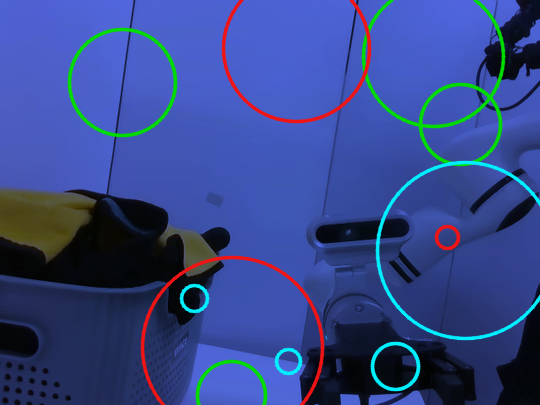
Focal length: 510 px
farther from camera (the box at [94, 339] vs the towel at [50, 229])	The towel
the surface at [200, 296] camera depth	58.7 centimetres
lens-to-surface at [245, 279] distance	90.3 centimetres
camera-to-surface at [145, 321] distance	44.5 centimetres
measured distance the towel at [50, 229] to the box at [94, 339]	12.4 centimetres
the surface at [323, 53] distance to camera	89.3 centimetres
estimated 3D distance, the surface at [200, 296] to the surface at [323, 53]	50.9 centimetres
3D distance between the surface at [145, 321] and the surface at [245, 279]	46.5 centimetres
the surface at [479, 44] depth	89.1 centimetres
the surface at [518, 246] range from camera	92.9 centimetres
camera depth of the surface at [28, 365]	41.4 centimetres
